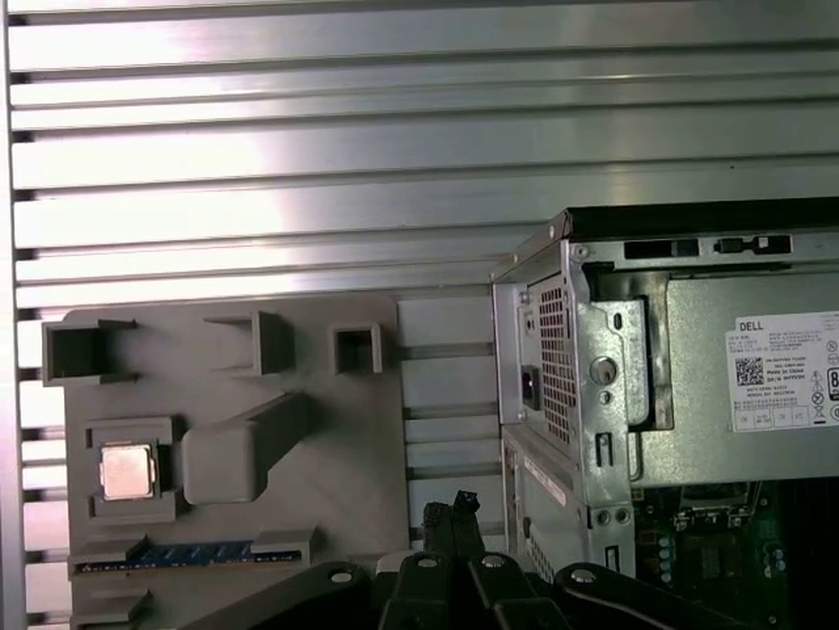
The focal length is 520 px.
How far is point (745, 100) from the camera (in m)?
0.357
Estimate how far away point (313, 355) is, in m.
0.342
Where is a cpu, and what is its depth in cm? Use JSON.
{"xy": [126, 470], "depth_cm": 32.3}
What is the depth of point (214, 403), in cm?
33.9
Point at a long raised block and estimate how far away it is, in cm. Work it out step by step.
Pixel: (243, 453)
Edges: (239, 418), (265, 488)
Size in the image = sqrt((265 - 239)**2 + (488 - 418)**2) = 75 px
True size ~ 3.1 cm
Distance from the camera = focal length * true size / size in the image = 520 * 3.1 / 75 = 21.5 cm
